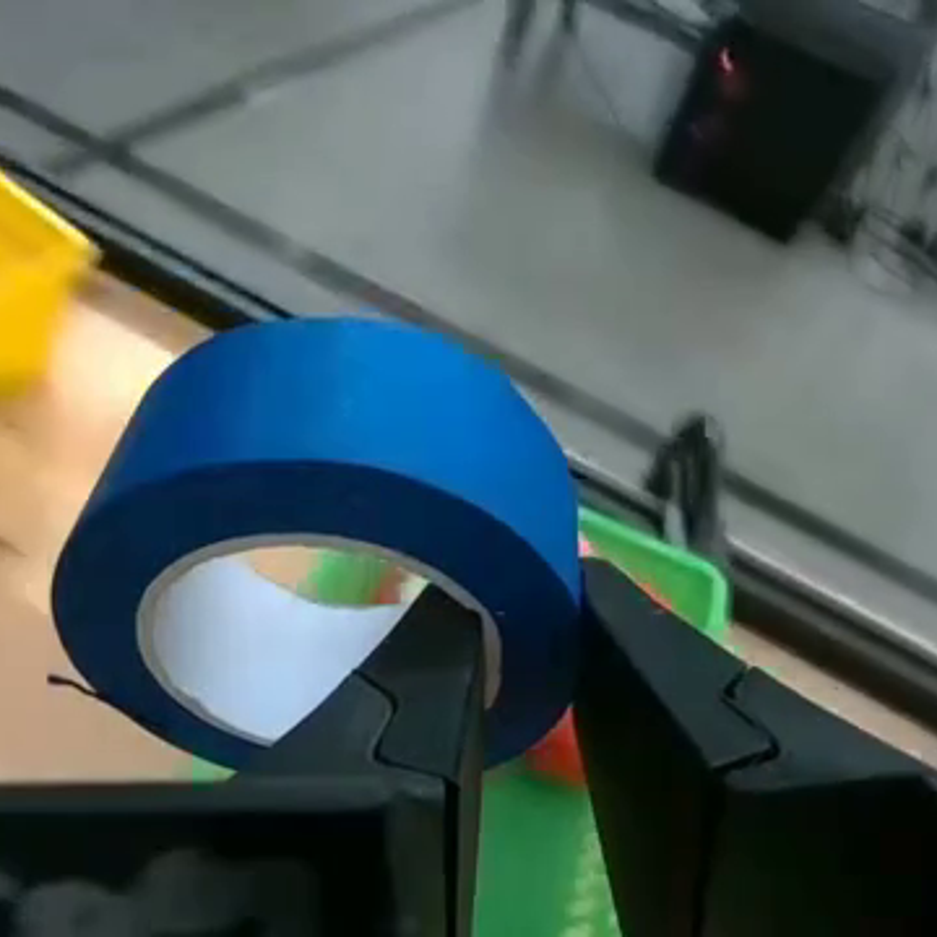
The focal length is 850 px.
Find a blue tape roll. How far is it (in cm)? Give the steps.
Position in the image: (326, 430)
Opposite edges: (65, 547), (575, 537)
Size in the image = √((575 - 65)² + (547 - 537)²) = 510 px
Physical size ≈ 5.6 cm
Depth = focal length × physical size / size in the image = 850 × 5.6 / 510 = 9.3 cm
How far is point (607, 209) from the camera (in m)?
2.52
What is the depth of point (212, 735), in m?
0.11
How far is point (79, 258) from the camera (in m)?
0.29
